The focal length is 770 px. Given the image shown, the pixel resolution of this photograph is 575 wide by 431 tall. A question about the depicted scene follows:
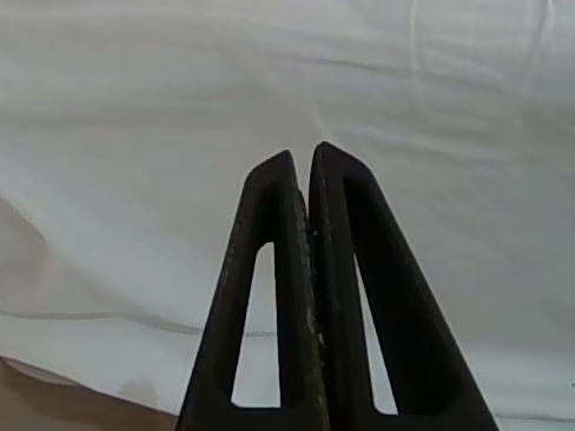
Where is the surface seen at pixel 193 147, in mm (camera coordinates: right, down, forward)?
(-48, -34, 384)

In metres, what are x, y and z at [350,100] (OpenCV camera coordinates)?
(0.028, -0.052, 0.353)

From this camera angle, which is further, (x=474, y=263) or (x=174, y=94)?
(x=474, y=263)

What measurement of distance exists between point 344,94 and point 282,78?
0.096 feet

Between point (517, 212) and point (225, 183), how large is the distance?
14.5 cm

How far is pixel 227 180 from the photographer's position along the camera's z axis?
39.3 centimetres

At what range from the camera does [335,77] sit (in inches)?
13.71

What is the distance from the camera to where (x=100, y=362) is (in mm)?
477

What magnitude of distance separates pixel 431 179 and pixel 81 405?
580mm

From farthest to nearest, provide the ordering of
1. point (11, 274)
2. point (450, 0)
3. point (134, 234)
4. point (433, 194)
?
point (11, 274), point (134, 234), point (433, 194), point (450, 0)

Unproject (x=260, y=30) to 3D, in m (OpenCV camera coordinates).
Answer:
(-0.013, -0.083, 0.345)

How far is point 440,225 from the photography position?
395mm

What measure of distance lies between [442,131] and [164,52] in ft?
0.436

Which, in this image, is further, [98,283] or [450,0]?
[98,283]

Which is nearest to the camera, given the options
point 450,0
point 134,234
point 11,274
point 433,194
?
point 450,0

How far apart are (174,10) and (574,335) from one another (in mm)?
283

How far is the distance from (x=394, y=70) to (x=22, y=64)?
0.590ft

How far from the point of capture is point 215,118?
1.218 feet

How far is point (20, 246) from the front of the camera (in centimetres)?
44.1

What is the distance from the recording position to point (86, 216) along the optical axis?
41.7 centimetres

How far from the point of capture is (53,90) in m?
0.376

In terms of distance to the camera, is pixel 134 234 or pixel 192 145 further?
pixel 134 234

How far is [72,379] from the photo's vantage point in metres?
0.478
